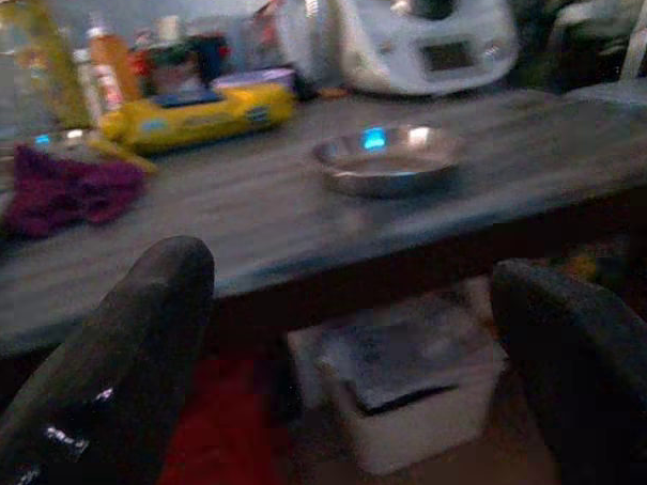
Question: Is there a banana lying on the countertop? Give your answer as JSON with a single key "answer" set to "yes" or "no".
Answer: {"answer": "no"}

Question: Which of these two is further from the camera: the point at <445, 422>, the point at <301, 411>?
Answer: The point at <301, 411>.

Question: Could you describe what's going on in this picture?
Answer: Two dark gripper fingers reach toward a grey, streaky countertop in a dim, slightly blurred view. A shallow shiny metal dish sits on the counter, with a yellow packet, a purple cloth, some bottles and a white appliance with a dark display around it. Below the counter there is a white container and something red in the shadows.

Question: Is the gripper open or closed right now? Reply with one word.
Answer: Open

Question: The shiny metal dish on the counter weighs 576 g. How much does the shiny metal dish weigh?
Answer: The shiny metal dish weighs 576 g.

Question: Which is the more distant of the point at <133, 217> and the point at <644, 38>?
Answer: The point at <644, 38>.

Question: Say the depth of the white bin seen at <407, 385>. Round it.
Answer: 77 cm.

